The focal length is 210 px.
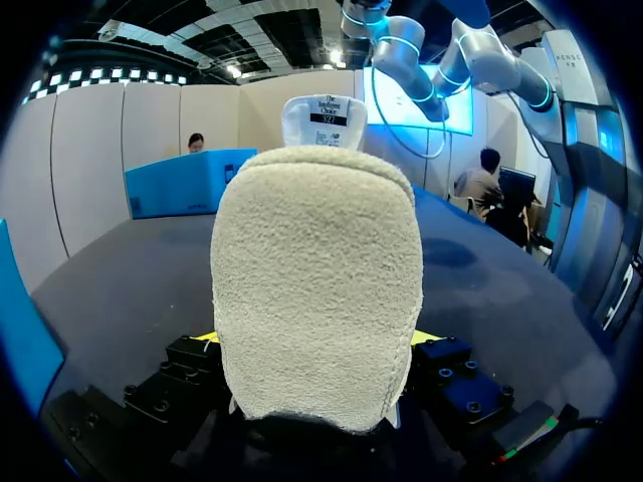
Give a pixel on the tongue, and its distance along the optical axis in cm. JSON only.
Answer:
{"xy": [324, 119], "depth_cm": 14.9}

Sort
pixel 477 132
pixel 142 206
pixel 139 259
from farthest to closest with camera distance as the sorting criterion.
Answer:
pixel 477 132, pixel 142 206, pixel 139 259

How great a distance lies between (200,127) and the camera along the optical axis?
197.8cm

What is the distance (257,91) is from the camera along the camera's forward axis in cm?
208.8

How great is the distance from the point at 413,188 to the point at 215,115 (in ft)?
8.302

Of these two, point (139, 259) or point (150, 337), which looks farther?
point (139, 259)

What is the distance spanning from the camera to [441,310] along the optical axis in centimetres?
16.5

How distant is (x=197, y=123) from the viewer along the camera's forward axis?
1.926 meters

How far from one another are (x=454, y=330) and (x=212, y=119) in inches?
113.91

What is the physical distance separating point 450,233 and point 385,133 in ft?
6.498

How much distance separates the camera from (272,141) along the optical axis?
2323 mm

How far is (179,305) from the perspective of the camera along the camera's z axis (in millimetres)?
164

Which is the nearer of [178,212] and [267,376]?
[267,376]

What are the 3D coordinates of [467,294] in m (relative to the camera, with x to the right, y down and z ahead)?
(0.157, 0.052, 0.182)

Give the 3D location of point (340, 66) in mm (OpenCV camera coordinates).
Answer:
(538, -4690, 4073)

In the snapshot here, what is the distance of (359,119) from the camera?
0.459 feet

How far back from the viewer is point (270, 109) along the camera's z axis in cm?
215.8

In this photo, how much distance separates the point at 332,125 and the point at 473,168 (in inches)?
87.80
